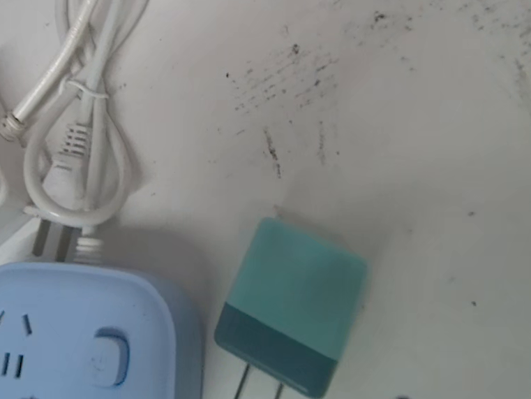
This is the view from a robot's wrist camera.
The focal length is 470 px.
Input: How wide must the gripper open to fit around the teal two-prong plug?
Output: 1.6 inches.
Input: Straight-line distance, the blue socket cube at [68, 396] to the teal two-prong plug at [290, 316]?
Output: 3.3 inches.
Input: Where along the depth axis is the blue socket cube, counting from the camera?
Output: 6.6 inches.
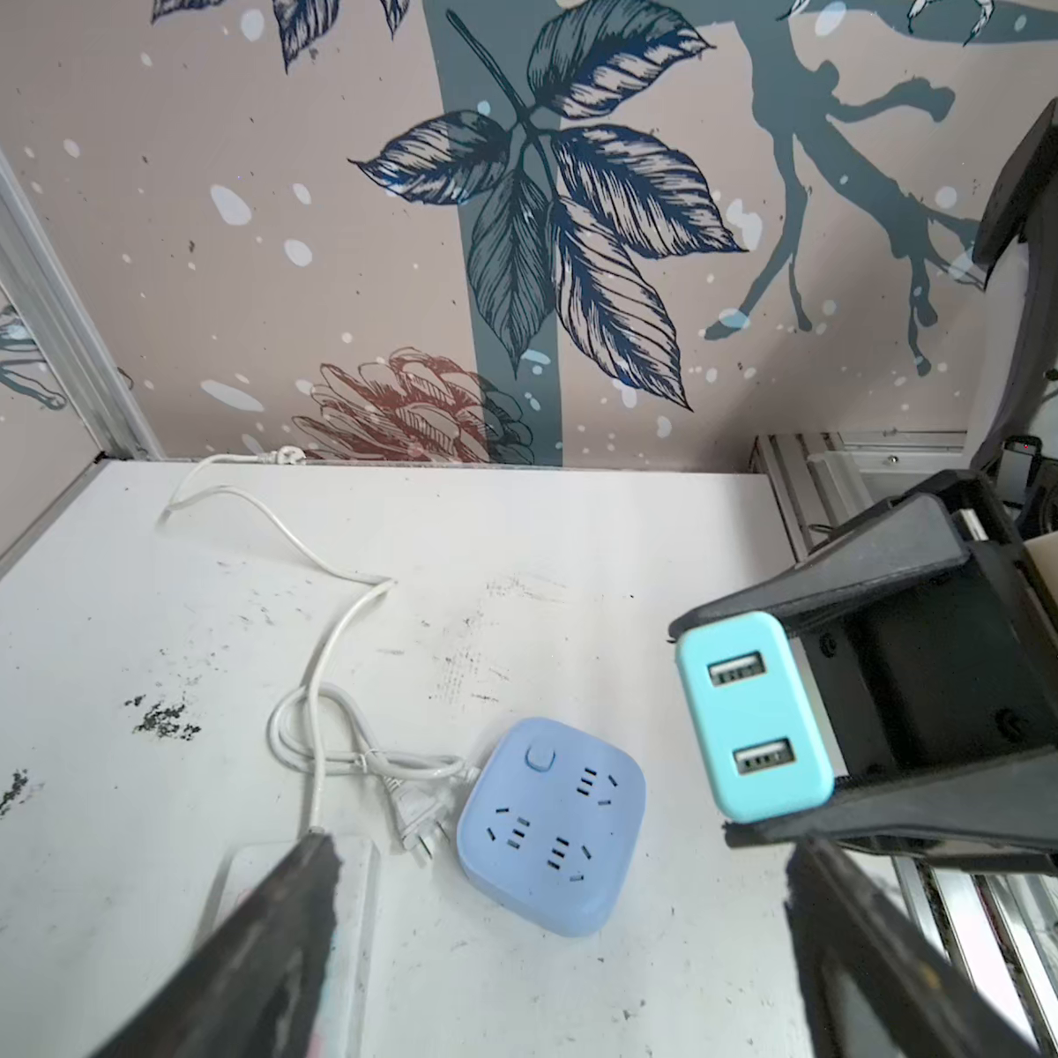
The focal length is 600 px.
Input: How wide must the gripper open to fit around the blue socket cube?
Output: 3.9 inches.
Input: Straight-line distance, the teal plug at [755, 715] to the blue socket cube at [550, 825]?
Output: 9.8 inches.
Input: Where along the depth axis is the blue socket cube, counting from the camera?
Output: 13.4 inches.
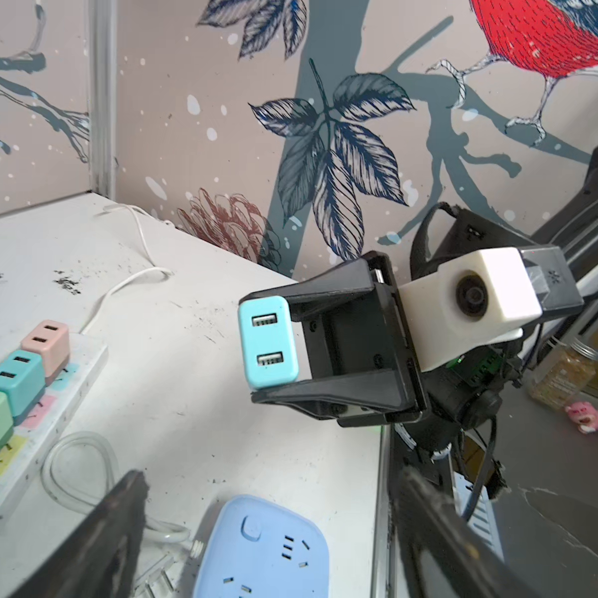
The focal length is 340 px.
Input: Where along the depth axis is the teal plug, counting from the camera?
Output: 6.3 inches.
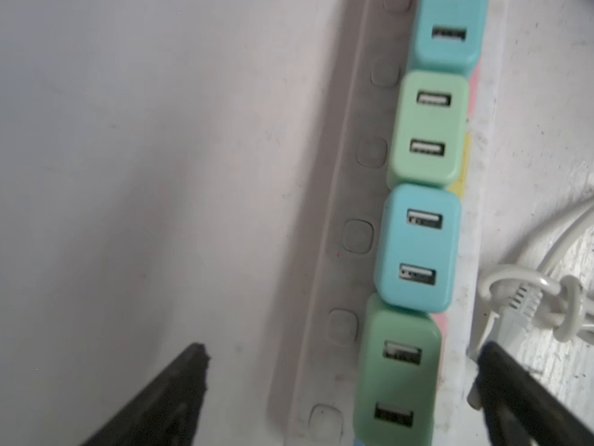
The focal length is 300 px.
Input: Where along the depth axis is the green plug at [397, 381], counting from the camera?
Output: 3.9 inches.
